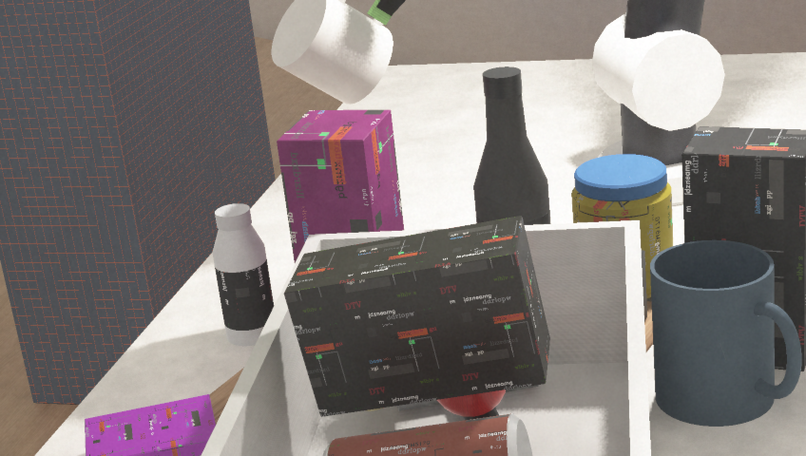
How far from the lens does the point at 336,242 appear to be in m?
1.11

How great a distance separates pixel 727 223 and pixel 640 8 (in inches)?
15.14

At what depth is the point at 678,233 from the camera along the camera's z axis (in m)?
1.35

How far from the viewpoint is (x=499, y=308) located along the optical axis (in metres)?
0.90

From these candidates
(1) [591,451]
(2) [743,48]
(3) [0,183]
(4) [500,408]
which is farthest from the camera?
(2) [743,48]

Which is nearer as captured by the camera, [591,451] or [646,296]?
[591,451]

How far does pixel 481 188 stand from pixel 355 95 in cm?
25.6

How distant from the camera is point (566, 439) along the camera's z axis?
1.02 metres

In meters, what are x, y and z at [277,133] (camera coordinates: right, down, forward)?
(-0.390, -0.293, 4.362)

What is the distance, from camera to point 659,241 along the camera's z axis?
1205 millimetres

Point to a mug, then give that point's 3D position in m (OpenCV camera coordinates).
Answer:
[718, 333], at (0.223, 0.075, 0.997)

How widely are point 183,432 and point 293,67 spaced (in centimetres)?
40.0

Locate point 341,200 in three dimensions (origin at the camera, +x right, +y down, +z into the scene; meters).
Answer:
(-0.050, -0.022, 1.144)

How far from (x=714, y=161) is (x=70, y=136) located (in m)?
1.78

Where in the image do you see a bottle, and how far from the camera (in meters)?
(241, 275), 1.201 meters

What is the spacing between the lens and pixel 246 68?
10.499ft

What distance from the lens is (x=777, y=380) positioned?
42.46 inches

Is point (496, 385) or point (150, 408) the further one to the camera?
point (150, 408)

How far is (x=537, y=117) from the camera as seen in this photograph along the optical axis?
1720 mm
